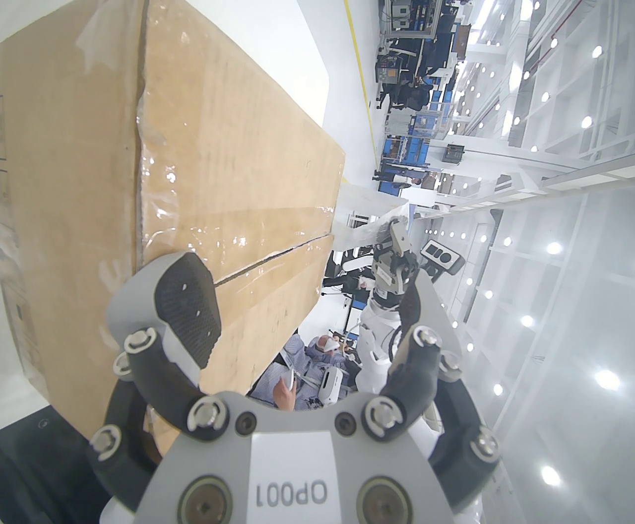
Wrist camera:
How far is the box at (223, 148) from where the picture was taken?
10.9 cm.

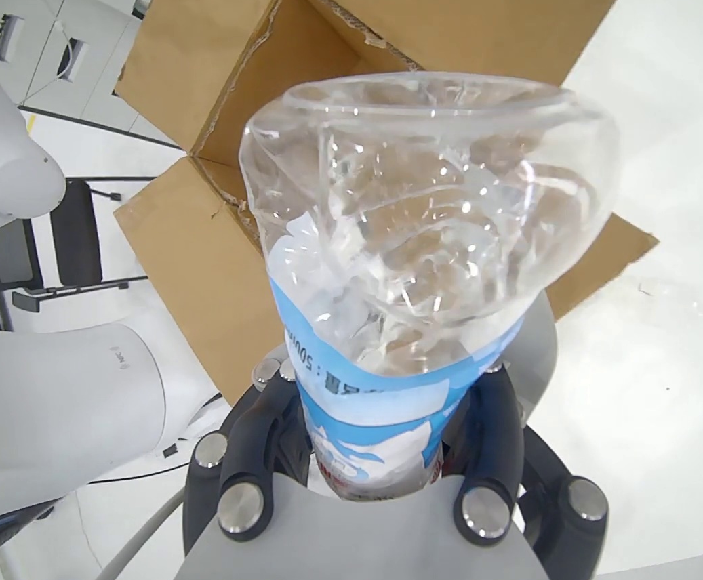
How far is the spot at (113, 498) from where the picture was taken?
192.2 cm.

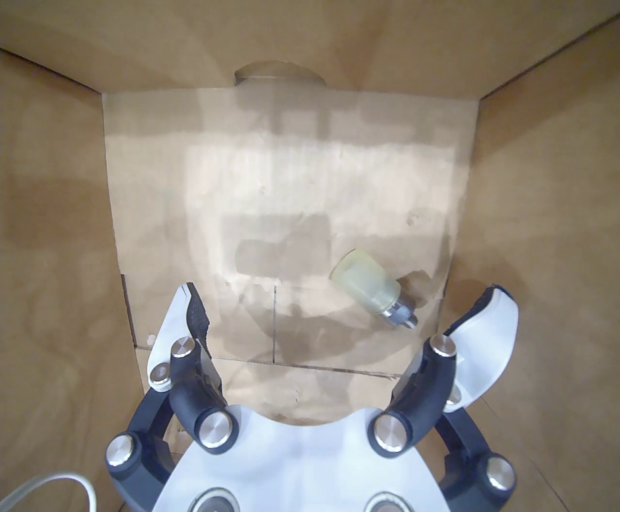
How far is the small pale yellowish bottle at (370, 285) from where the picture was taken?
14.3 cm.

